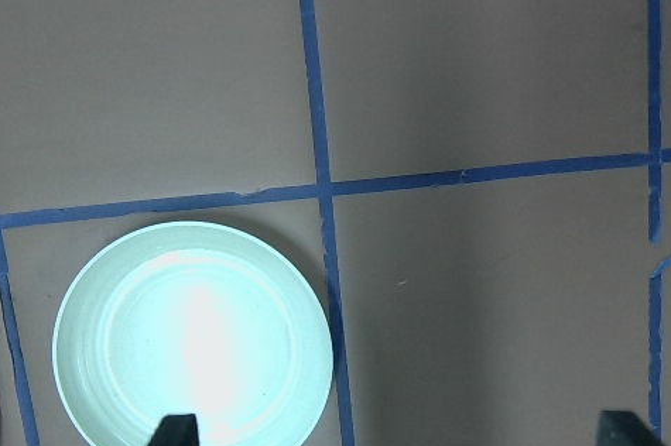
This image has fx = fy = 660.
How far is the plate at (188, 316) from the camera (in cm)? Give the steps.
Physical span ≈ 19.7 cm
Opposite edges: (57, 321), (330, 383)
Span in pixels = √((330 − 57)² + (383 − 321)²) = 280 px
Distance = focal length × physical span / span in pixels = 660 × 19.7 / 280 = 46.4 cm
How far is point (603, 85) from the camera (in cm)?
46.3
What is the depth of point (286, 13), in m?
0.448
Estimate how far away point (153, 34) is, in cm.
44.8
